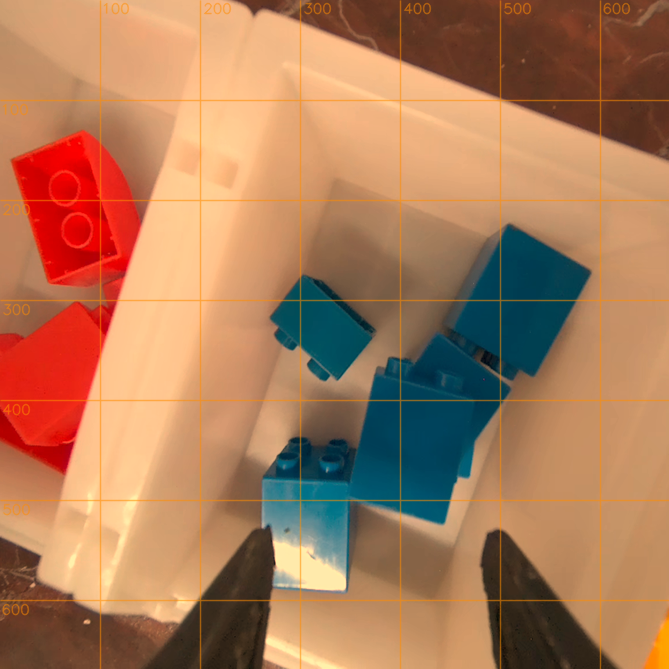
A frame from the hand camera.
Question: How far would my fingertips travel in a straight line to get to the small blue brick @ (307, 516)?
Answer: 2.0 inches.

